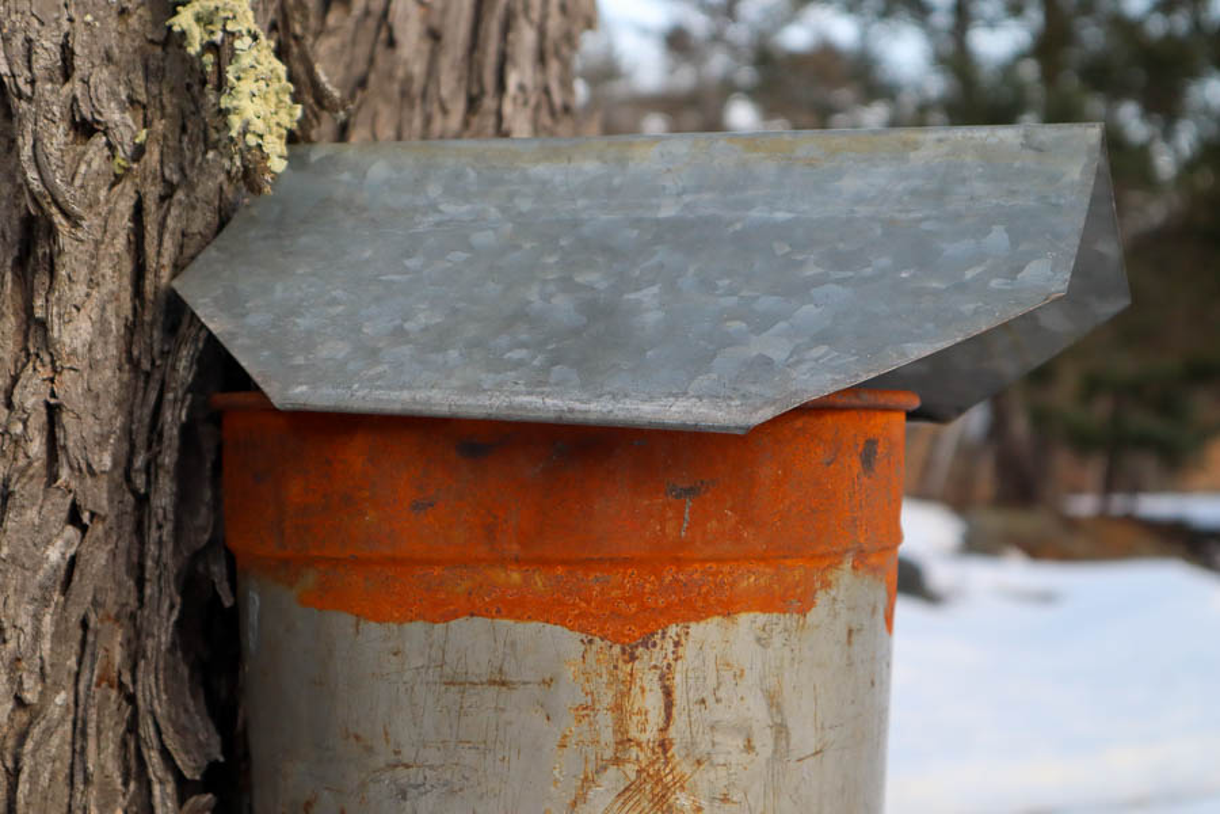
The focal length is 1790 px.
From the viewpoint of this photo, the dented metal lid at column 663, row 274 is 671 millimetres away.
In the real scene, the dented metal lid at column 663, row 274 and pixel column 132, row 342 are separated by 215 millimetres, point to point.
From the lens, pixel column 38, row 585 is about 688 millimetres away.
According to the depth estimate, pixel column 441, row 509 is 662 millimetres from the camera.
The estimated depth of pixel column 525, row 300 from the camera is 672 millimetres.
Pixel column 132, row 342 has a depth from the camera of 710 millimetres.
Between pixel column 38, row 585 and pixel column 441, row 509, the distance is 162 millimetres.
